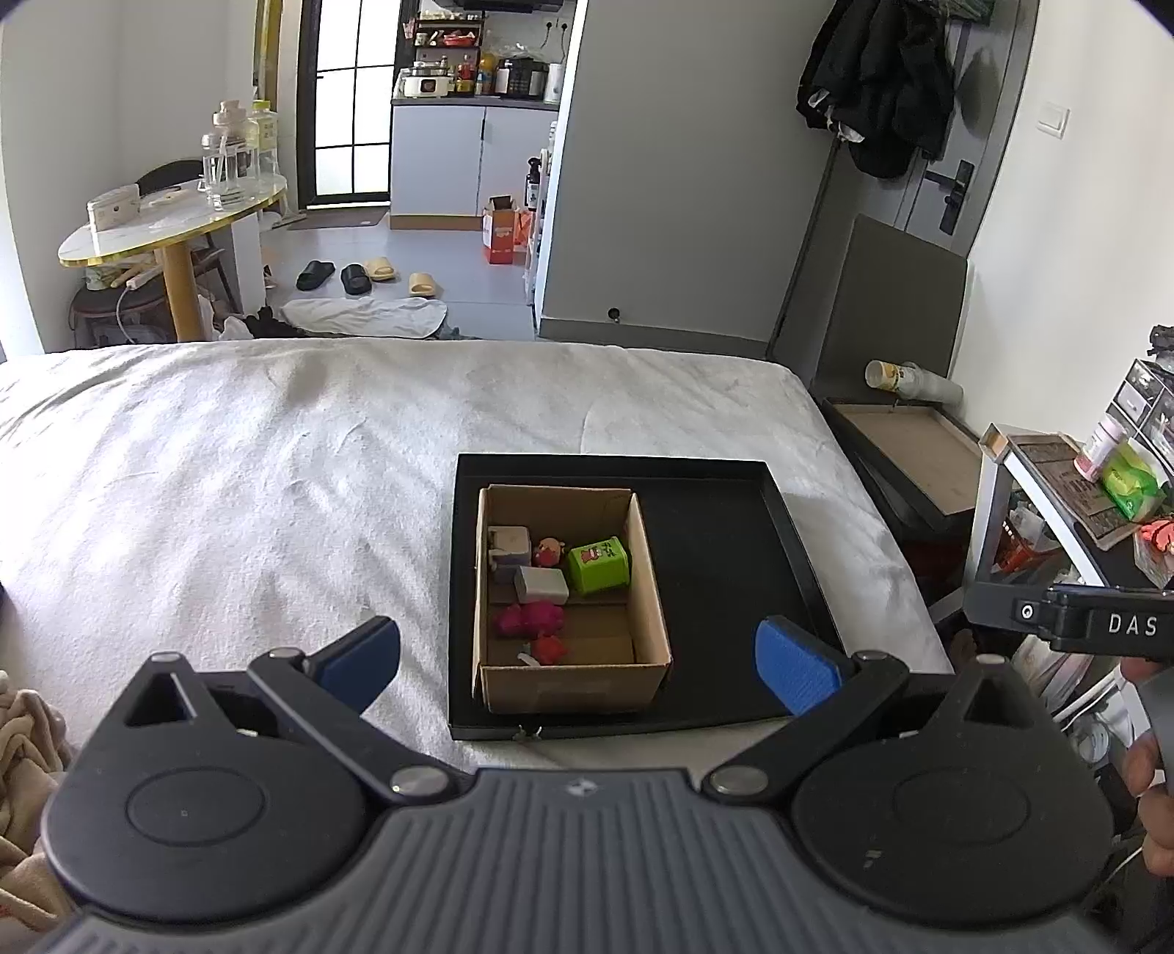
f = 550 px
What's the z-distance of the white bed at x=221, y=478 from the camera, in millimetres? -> Around 623 mm.
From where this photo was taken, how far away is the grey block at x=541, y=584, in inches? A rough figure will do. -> Around 21 in.
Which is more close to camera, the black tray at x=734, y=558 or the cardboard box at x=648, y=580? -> The cardboard box.
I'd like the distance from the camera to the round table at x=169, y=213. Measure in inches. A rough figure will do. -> Around 30 in.
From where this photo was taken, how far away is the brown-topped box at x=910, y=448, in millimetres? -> Around 936 mm.
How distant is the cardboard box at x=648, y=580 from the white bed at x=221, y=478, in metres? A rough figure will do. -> Around 0.57 m.
